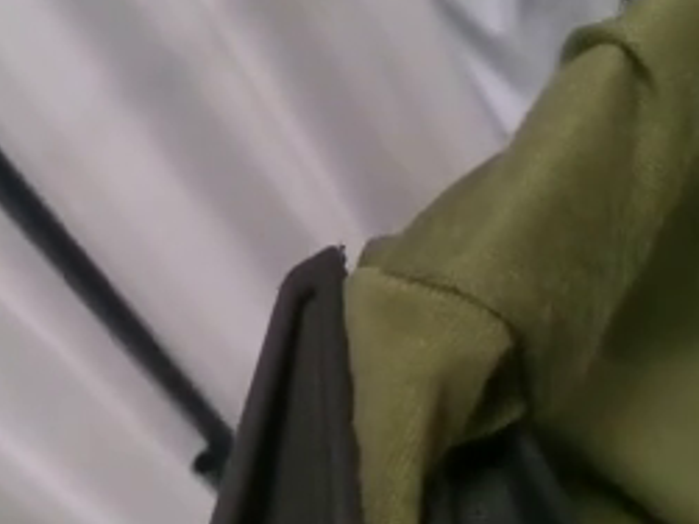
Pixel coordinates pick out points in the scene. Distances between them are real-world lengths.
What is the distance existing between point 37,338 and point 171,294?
20.6cm

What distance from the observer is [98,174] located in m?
1.185

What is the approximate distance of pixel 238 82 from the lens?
46.14 inches

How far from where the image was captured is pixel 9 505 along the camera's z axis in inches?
55.88

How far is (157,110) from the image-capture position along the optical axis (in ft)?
3.805

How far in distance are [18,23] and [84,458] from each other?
697 millimetres

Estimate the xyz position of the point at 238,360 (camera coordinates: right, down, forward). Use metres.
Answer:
(-0.171, 0.154, 1.376)

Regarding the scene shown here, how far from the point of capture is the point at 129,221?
4.046ft

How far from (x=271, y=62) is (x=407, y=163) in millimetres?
247

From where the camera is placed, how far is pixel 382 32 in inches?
47.21

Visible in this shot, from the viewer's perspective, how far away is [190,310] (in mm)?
1338

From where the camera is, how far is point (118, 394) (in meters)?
1.325

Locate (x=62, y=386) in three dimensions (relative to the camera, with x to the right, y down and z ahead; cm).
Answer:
(-43.6, 19.0, 133.7)

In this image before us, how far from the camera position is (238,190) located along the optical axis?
1247 mm

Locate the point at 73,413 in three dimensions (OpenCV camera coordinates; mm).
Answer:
(-429, 237, 1367)
